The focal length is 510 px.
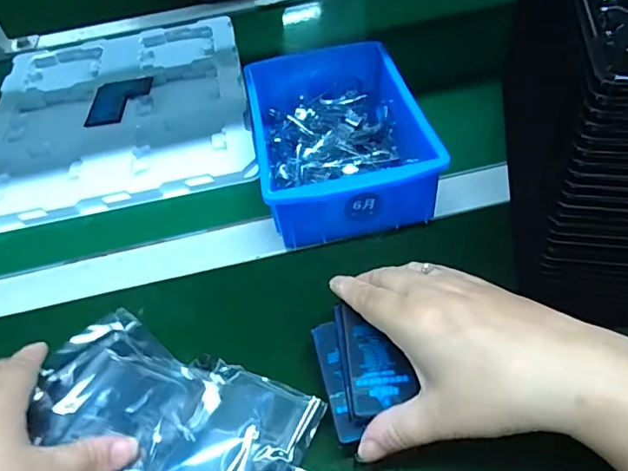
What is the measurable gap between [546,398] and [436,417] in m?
0.05

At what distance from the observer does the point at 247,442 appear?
0.955ft

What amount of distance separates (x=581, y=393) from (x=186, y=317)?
0.863 ft

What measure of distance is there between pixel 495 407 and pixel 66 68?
65.9 cm

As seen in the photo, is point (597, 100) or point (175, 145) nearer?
point (597, 100)

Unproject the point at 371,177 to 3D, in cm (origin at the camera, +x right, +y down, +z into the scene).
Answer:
(4.1, -4.1, 36.2)

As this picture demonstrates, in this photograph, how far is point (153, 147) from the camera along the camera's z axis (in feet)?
1.67

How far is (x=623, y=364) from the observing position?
20.3 centimetres

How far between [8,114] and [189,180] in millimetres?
274

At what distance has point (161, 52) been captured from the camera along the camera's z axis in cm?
64.6

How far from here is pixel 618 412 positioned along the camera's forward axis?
0.20 metres

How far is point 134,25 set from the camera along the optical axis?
27.78 inches

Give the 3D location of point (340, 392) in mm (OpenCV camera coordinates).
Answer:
(15, 90, 288)

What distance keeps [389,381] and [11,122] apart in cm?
51.4

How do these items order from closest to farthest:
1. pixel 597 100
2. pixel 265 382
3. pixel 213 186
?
pixel 597 100 → pixel 265 382 → pixel 213 186

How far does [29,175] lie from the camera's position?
50.7cm

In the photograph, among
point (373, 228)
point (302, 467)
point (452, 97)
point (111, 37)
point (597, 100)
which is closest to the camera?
point (597, 100)

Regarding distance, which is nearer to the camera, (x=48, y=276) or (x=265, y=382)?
(x=265, y=382)

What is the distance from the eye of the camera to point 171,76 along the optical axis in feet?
1.97

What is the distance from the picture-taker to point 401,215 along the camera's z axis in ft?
1.27

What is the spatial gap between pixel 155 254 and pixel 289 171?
0.428 ft

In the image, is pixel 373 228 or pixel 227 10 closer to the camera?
pixel 373 228

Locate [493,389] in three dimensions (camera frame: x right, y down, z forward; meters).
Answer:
(0.078, 0.067, 0.220)
